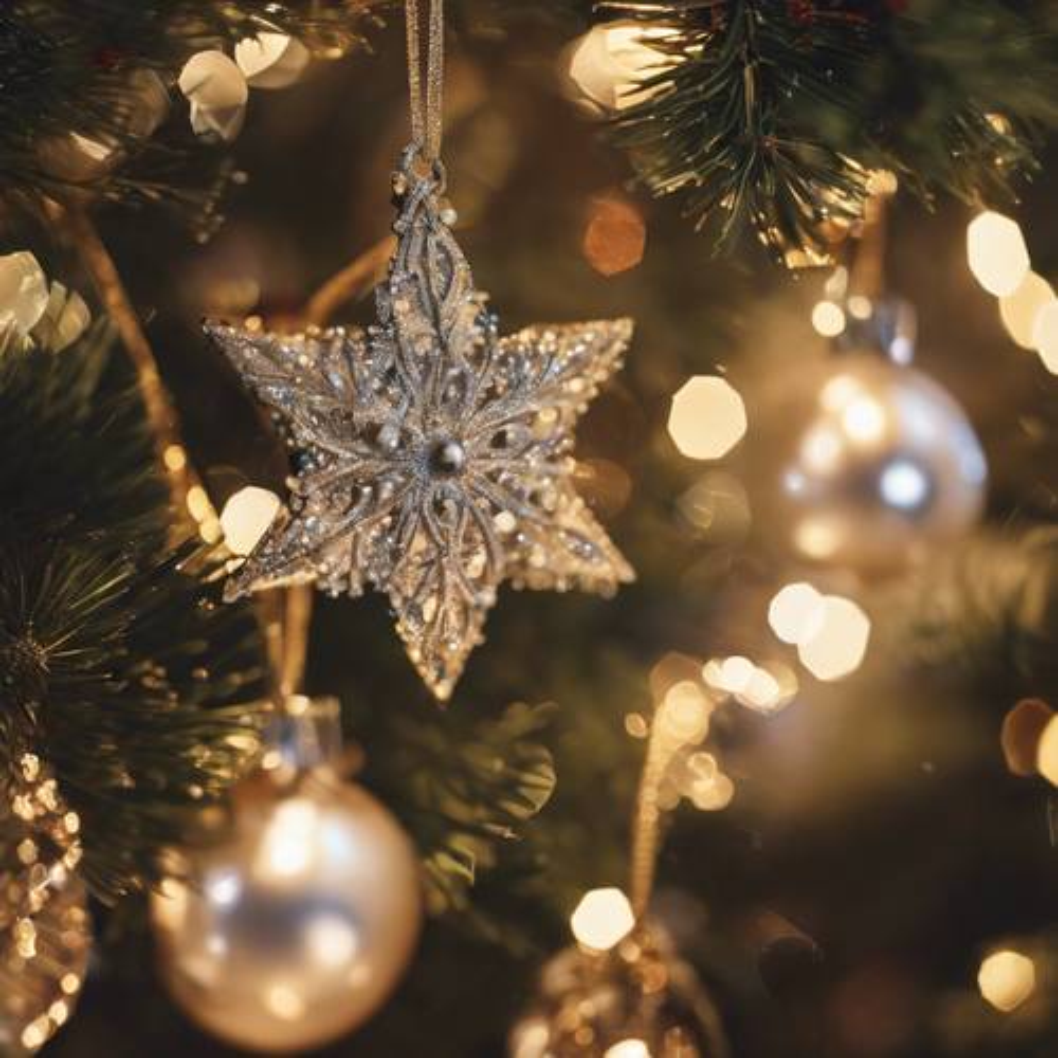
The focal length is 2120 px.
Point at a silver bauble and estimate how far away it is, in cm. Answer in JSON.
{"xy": [870, 464], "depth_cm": 55.1}
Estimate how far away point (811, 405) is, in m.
0.556
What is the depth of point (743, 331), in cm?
58.6
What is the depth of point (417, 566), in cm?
45.9
